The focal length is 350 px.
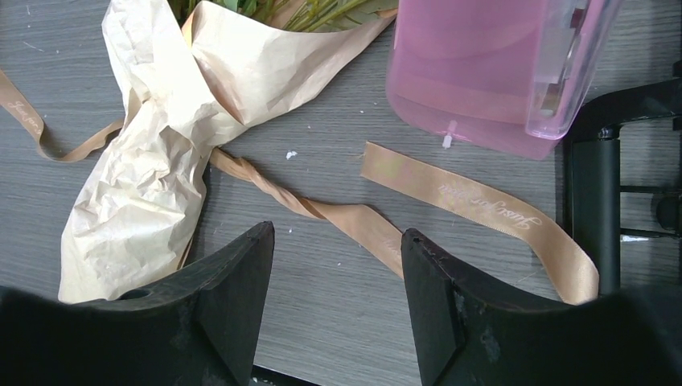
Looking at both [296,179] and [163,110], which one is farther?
[296,179]

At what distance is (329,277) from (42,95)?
39.0cm

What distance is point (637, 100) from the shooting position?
178mm

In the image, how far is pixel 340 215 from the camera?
0.262 meters

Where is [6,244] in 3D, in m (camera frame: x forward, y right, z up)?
(0.432, -0.422, -0.063)

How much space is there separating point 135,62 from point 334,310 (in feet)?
0.762

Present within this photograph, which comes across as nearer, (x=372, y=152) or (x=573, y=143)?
(x=573, y=143)

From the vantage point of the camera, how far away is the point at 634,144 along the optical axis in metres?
0.205

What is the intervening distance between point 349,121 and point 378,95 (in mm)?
29

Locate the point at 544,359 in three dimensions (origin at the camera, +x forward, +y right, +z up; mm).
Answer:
(50, 29, -24)

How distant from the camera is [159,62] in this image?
0.734 ft

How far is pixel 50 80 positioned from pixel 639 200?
54.8 centimetres

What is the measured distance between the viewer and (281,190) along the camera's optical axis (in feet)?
0.918

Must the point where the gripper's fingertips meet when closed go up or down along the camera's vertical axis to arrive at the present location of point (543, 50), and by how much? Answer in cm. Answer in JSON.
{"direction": "up", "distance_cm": 5.6}

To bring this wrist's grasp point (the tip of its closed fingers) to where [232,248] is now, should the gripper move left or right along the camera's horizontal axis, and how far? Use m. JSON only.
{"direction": "left", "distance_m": 0.033}

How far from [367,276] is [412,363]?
0.242 feet

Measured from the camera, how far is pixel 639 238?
8.13 inches

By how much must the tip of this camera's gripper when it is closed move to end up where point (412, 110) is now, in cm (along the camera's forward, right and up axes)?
(7.5, 4.8, 7.1)

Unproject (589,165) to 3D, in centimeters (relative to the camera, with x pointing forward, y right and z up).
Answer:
(19.6, 14.1, 1.7)

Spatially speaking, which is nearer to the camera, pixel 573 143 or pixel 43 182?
pixel 573 143

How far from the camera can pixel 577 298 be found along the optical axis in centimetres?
19.8

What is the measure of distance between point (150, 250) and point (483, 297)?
0.286 m

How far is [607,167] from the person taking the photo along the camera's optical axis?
0.191m

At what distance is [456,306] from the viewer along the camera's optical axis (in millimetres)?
78

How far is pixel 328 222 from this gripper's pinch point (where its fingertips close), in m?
0.130

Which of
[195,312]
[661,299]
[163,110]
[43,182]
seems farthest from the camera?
[43,182]

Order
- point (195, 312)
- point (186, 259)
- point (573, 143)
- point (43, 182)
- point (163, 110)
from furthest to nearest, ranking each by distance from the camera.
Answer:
point (43, 182), point (186, 259), point (163, 110), point (573, 143), point (195, 312)
